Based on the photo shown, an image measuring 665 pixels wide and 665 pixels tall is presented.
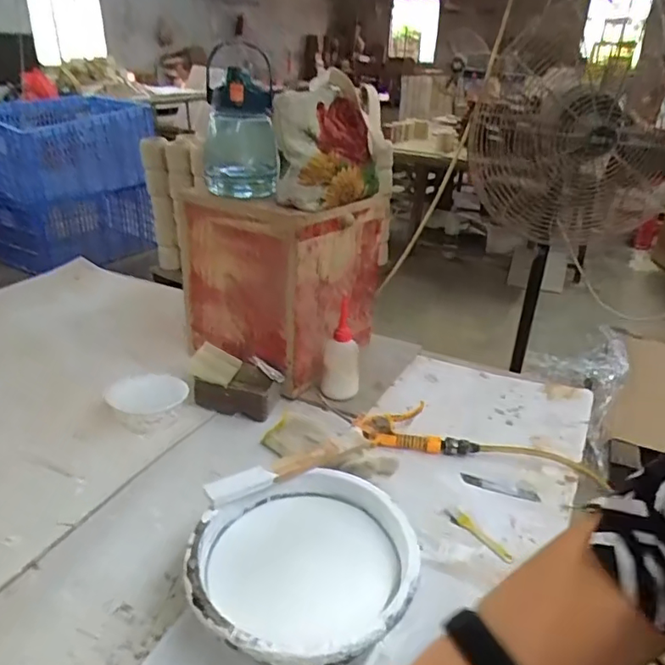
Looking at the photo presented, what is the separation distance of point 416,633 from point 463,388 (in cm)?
50.2

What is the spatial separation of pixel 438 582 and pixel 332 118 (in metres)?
0.639

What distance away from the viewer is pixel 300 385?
92.1 cm

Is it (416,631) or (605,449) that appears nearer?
(416,631)

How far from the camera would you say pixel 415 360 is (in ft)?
3.587

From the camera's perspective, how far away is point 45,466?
739 mm

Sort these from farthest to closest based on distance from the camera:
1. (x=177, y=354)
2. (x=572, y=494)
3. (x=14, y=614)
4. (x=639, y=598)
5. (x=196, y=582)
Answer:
(x=177, y=354) > (x=572, y=494) > (x=14, y=614) > (x=196, y=582) > (x=639, y=598)

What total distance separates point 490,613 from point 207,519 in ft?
1.119

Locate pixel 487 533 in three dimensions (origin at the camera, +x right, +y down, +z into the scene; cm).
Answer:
(19.0, 24.7, 68.1)

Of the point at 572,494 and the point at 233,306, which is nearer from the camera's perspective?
the point at 572,494

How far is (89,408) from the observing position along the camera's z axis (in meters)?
0.855

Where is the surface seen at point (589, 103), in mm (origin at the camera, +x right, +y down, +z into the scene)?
(543, -484, 1171)

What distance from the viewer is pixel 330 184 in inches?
32.47

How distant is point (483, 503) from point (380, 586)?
9.37 inches

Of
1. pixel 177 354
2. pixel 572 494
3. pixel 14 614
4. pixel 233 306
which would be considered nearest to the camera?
pixel 14 614

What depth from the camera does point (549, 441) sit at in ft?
2.736

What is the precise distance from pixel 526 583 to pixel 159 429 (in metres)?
0.609

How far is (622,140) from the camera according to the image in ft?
4.138

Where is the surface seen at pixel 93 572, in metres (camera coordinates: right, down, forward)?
(-0.264, 0.266, 0.613)

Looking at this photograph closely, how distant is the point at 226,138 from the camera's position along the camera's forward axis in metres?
0.927

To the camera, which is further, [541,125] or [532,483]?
[541,125]

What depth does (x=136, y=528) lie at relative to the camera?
67.0cm

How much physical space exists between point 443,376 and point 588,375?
1.283 metres
